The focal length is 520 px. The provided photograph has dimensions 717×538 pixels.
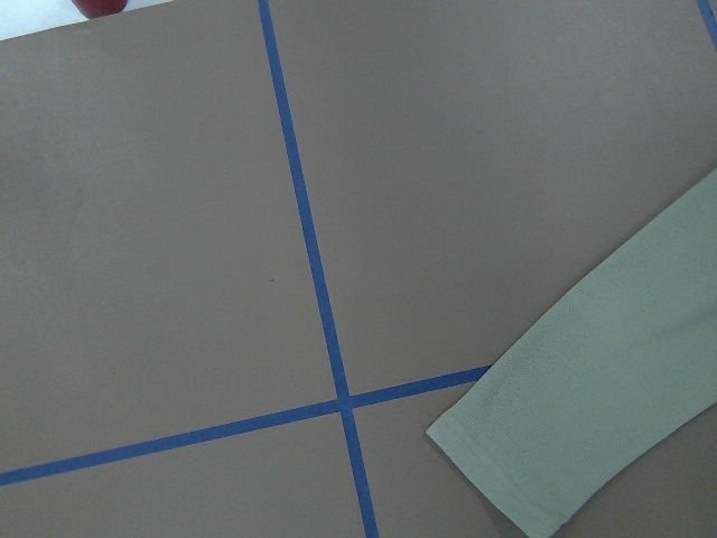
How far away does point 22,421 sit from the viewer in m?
0.431

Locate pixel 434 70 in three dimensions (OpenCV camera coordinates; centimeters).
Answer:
(6.9, -18.5, 47.6)

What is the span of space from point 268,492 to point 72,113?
0.381 m

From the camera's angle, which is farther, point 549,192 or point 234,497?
point 549,192

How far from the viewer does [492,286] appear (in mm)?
439

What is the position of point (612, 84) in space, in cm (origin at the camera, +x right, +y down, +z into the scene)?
(22.8, -16.9, 46.8)

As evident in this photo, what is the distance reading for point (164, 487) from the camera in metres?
0.418

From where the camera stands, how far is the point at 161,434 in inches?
16.76

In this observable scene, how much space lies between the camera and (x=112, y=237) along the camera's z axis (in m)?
0.458

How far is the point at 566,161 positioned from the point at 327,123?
0.213 meters

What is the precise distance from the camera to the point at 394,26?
486mm

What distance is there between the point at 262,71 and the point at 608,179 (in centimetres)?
32.5

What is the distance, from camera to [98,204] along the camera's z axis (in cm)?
46.4

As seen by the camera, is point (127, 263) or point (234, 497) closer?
point (234, 497)

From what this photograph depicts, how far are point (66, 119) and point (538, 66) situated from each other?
435mm

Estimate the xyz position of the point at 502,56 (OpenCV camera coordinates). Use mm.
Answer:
(131, -197, 476)

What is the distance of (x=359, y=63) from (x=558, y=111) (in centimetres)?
18.5

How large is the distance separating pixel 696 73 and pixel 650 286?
204 millimetres

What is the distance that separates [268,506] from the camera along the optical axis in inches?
16.26

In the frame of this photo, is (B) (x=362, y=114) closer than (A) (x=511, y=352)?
No

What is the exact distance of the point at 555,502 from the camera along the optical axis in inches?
15.88
